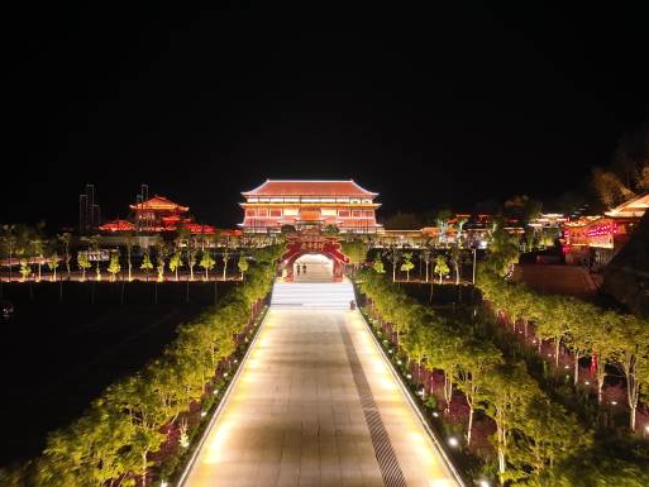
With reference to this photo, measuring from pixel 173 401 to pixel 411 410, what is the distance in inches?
239

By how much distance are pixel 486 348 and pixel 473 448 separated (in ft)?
7.12

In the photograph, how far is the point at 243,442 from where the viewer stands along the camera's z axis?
11.6m

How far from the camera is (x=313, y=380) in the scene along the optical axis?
644 inches

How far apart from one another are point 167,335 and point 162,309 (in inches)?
275

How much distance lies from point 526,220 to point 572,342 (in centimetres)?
4605

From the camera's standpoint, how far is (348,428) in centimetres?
1248

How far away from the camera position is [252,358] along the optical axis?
748 inches

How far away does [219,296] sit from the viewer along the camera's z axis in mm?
33152

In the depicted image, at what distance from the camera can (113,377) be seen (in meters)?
16.4

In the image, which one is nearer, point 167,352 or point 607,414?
point 167,352

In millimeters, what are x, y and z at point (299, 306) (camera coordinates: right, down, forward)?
(-1516, 3765, 30983)

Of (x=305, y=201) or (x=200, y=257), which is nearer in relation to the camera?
(x=200, y=257)

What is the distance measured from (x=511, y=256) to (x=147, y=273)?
88.5 ft

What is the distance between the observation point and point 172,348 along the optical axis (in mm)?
12316

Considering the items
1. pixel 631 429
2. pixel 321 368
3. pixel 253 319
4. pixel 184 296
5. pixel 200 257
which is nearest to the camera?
pixel 631 429

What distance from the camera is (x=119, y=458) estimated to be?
299 inches

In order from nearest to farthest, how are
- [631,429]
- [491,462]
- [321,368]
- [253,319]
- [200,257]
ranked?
1. [491,462]
2. [631,429]
3. [321,368]
4. [253,319]
5. [200,257]

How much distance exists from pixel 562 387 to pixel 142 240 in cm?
5367

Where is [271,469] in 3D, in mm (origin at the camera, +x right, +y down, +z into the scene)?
(-1057, 4490, 10315)

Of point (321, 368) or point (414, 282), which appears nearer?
point (321, 368)

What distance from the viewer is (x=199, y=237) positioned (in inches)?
2287

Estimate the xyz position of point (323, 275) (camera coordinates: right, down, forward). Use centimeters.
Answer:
(-12, 257, 4227)
